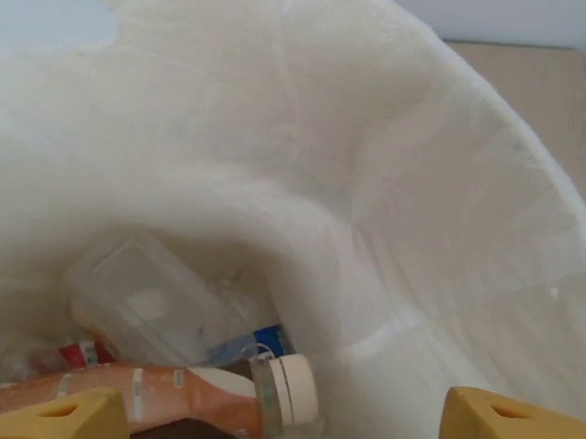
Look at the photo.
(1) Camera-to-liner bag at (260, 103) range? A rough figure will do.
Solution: Approximately 7 inches
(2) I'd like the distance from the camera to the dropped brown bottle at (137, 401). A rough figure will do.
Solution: Approximately 6 inches
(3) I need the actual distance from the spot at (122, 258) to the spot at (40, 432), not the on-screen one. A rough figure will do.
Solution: Approximately 9 inches
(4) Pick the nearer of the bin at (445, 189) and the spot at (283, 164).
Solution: The bin at (445, 189)
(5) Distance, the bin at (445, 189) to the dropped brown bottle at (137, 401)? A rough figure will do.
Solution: Approximately 5 inches
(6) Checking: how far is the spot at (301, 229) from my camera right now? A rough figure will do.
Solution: Approximately 9 inches
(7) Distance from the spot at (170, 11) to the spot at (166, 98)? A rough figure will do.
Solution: Approximately 2 inches
